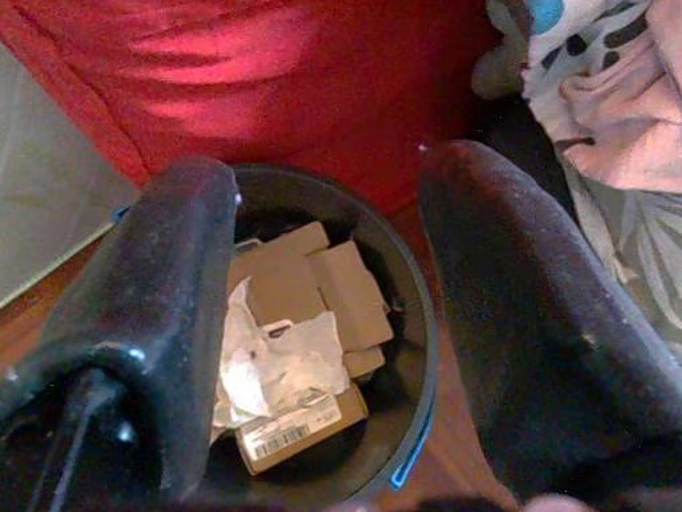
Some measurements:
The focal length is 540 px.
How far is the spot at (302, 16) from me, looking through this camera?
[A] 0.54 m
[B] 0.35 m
[B]
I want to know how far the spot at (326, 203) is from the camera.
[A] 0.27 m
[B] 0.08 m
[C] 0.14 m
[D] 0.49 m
[D]
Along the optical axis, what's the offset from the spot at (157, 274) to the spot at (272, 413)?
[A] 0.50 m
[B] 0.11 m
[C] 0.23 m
[A]
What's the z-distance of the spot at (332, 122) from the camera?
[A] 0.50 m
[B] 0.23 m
[A]
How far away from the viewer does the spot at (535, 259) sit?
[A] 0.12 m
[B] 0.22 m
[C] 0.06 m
[C]
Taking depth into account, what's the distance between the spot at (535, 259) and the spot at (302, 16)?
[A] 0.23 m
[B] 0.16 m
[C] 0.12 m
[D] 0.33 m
[D]
